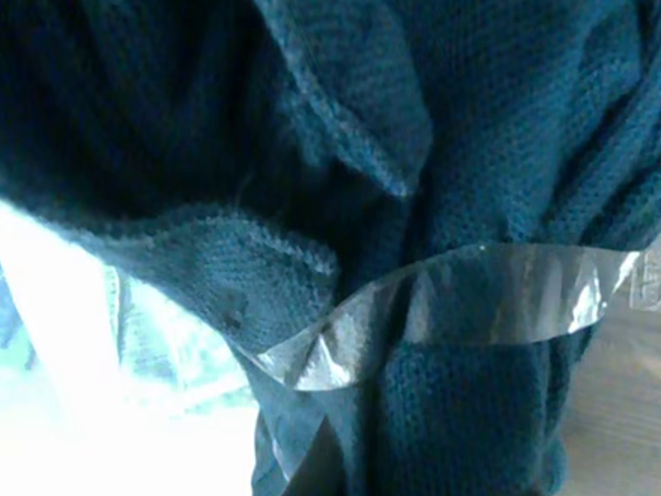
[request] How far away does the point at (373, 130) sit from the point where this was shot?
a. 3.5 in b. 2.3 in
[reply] a. 3.5 in
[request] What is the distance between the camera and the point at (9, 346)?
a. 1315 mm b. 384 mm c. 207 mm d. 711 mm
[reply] b. 384 mm
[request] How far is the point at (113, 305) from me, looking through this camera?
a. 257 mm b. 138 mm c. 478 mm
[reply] a. 257 mm
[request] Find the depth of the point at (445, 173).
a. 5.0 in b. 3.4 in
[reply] b. 3.4 in
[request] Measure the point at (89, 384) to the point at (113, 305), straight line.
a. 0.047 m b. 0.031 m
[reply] a. 0.047 m
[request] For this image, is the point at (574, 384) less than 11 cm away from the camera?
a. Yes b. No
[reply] b. No
